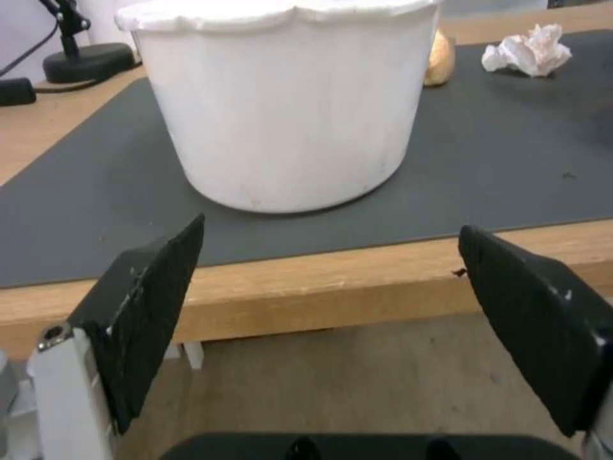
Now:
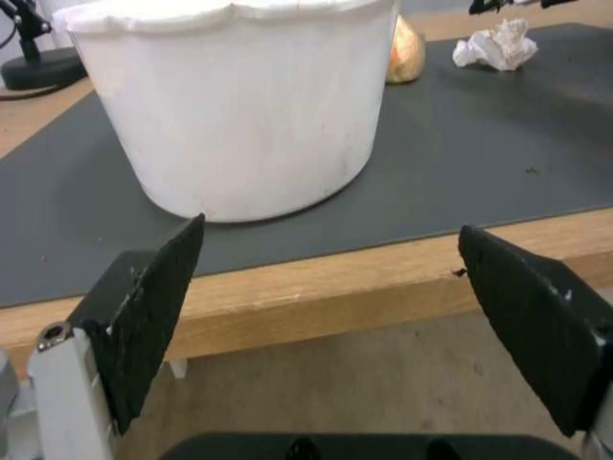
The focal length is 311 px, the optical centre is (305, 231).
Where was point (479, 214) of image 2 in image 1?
[515, 216]
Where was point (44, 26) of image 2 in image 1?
[83, 23]
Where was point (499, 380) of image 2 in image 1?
[517, 391]
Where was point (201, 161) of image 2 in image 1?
[250, 153]
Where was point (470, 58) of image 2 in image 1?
[500, 63]
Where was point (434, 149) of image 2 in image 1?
[467, 152]
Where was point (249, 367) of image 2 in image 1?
[264, 362]
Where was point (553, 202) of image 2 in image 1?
[591, 207]
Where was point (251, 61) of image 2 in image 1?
[305, 61]
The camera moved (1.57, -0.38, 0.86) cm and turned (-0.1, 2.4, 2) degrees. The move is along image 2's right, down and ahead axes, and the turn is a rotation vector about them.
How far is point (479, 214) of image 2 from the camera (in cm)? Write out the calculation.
In image 1: (515, 216)
Lens distortion: small
With the camera's turn undone = (515, 216) rotated by (0.1, -2.4, -2) degrees = (496, 209)
Shift in x = 496 − 479 = 17 px
Pixels from centre = 496 − 305 = 191 px
Depth = (focal length × move right − pixels from centre × move ahead) ÷ shift = (311 × 1.57 − 191 × 0.86) ÷ 17 = (488.27 − 164.26) ÷ 17 = 324.01 ÷ 17 = 19.1 cm
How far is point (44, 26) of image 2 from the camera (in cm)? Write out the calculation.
In image 1: (83, 23)
Lens distortion: small, but non-square pixels can throw off triangulation
Estimated depth ≈ 52.6 cm
